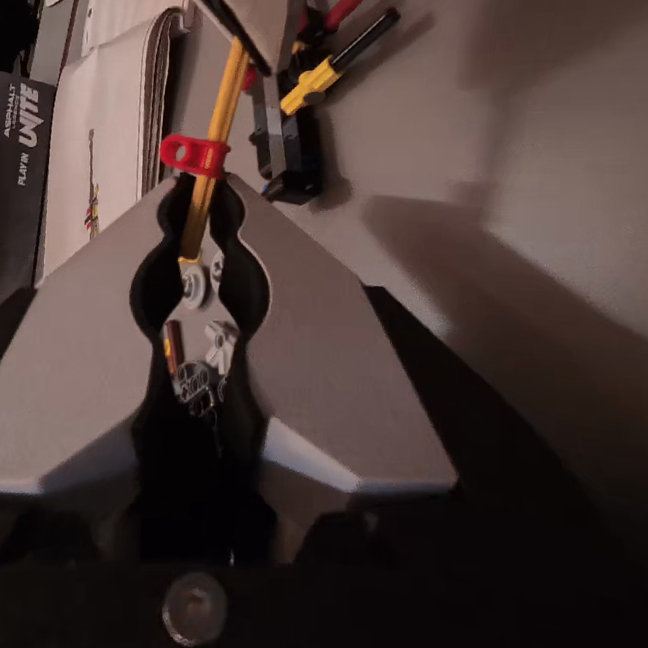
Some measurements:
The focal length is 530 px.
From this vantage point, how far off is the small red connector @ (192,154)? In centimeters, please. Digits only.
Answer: 11.2
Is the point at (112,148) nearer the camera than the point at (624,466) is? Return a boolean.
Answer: False
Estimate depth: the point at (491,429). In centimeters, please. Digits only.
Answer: 8.1
